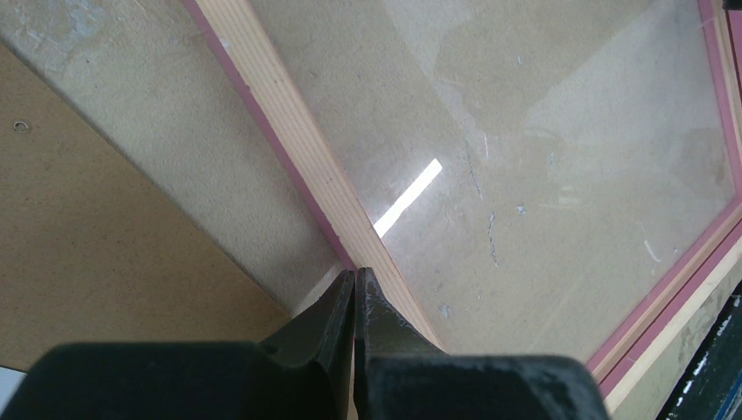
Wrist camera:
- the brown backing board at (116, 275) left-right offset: left 8.2cm
